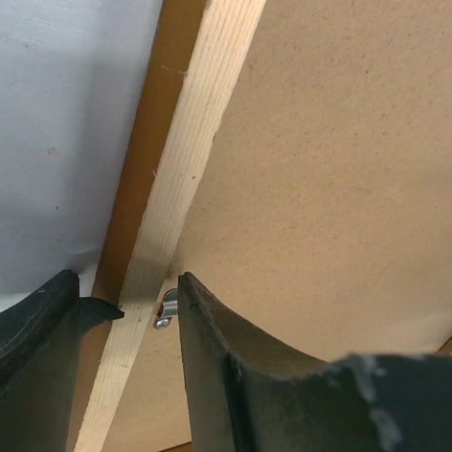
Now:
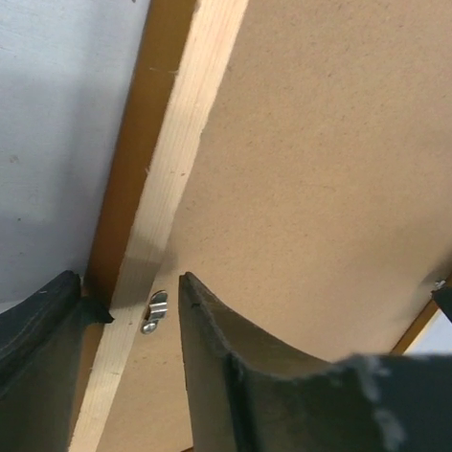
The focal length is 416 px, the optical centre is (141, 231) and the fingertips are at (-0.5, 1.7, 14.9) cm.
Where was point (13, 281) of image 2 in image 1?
[52, 266]
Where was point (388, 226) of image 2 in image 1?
[432, 230]
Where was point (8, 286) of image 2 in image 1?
[46, 271]
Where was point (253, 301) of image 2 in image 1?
[275, 301]
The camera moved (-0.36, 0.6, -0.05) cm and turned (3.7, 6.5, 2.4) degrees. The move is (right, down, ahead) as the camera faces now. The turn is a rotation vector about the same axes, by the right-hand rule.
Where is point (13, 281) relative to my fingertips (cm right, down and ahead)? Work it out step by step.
In image 1: (52, 266)
Lens distortion: small
With the camera's turn undone = (52, 266) rotated by (-3.7, -6.5, -2.4) degrees = (2, 300)
Parallax in y = 300 − 281 = 19 px
Pixels from centre = 300 − 231 = 69 px
Depth = (focal length × move down − pixels from centre × move ahead) / parallax = (416 × 0.6 − 69 × (-0.05)) / 19 = (249.6 − (-3.45)) / 19 = 253.05 / 19 = 13.3 cm
Right of the camera = (x − centre x) × depth / focal length = (13 − 141) × 13.3 / 416 = -4.1 cm
Down from the camera = (y − centre y) × depth / focal length = (281 − 231) × 13.3 / 416 = 1.6 cm
Offset = (right, down, depth) − fingertips = (-4.1, 1.6, 13.3) − (-0.5, 1.7, 14.9) = (-3.6, -0.1, -1.6) cm
Between the fingers? maybe
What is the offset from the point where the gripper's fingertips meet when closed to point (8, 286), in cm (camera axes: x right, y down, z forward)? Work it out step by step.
In image 1: (46, 271)
Lens distortion: small
With the camera's turn undone = (46, 271) rotated by (-3.7, -6.5, -2.4) degrees = (-4, 305)
Parallax in y = 305 − 286 = 19 px
Pixels from centre = 305 − 231 = 74 px
Depth = (focal length × move down − pixels from centre × move ahead) / parallax = (416 × 0.6 − 74 × (-0.05)) / 19 = (249.6 − (-3.7)) / 19 = 253.3 / 19 = 13.3 cm
Right of the camera = (x − centre x) × depth / focal length = (8 − 141) × 13.3 / 416 = -4.3 cm
Down from the camera = (y − centre y) × depth / focal length = (286 − 231) × 13.3 / 416 = 1.8 cm
Offset = (right, down, depth) − fingertips = (-4.3, 1.8, 13.3) − (-0.5, 1.7, 14.9) = (-3.8, 0.1, -1.6) cm
Between the fingers? maybe
